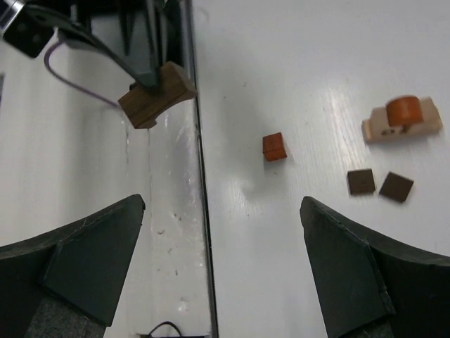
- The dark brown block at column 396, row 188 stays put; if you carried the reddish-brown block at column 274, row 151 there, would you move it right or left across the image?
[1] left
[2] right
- [2]
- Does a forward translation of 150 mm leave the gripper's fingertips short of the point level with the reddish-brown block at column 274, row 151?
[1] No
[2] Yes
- [2]
